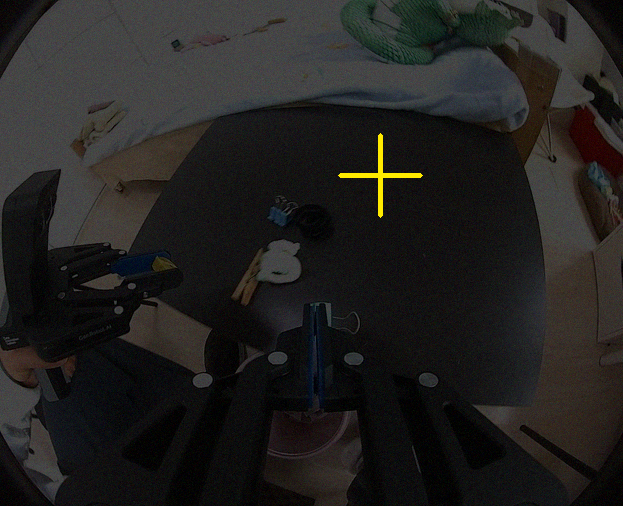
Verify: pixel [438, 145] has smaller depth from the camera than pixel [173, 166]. yes
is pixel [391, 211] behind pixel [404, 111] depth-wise no
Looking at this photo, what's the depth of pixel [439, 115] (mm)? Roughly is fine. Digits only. 298
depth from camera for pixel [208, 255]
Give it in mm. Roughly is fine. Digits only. 277
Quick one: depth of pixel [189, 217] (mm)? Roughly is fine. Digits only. 318
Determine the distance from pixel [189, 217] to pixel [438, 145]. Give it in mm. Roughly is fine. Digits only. 372
